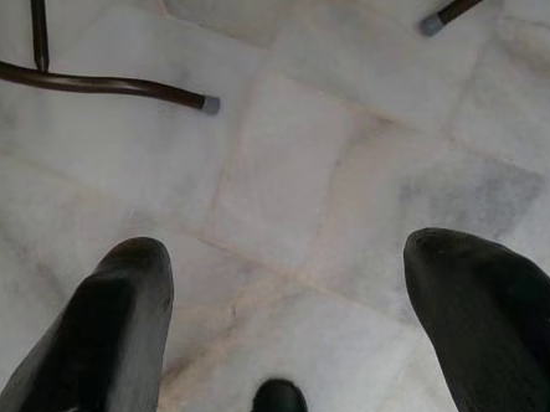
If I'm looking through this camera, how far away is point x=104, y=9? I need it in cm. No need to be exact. 79 cm
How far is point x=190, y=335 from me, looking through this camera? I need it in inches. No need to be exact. 26 in
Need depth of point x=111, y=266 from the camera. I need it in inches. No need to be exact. 3 in
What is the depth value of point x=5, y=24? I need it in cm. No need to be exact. 80 cm
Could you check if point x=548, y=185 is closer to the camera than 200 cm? yes
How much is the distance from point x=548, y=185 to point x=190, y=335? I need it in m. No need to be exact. 0.52 m
